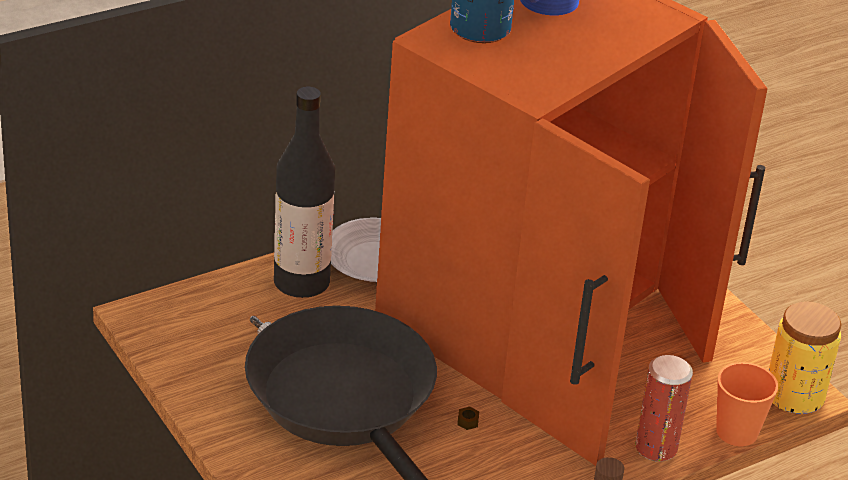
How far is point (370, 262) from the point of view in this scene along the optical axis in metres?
2.725

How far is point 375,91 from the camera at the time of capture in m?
3.031

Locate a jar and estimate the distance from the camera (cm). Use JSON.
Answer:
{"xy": [805, 356], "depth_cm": 247.6}

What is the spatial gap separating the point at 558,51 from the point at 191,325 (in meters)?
0.613

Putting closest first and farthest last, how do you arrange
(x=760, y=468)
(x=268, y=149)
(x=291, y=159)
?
(x=291, y=159) < (x=268, y=149) < (x=760, y=468)

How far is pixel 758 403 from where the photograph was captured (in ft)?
7.968

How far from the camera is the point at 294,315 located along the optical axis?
2563mm

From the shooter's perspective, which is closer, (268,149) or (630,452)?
(630,452)

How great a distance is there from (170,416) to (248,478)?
14.7cm

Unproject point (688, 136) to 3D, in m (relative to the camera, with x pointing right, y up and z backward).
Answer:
(0.339, 0.133, -2.557)

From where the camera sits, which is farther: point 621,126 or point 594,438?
point 621,126

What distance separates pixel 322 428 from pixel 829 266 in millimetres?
1894

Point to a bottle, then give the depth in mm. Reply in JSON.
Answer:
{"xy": [304, 205], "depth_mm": 2568}

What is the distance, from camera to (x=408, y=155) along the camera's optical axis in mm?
2447

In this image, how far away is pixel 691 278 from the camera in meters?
2.605

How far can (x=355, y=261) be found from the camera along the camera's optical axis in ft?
8.938

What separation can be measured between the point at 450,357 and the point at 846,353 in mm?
1522

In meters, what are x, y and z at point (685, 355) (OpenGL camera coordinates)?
(0.343, -0.152, -2.618)

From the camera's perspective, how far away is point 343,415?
247.7 centimetres
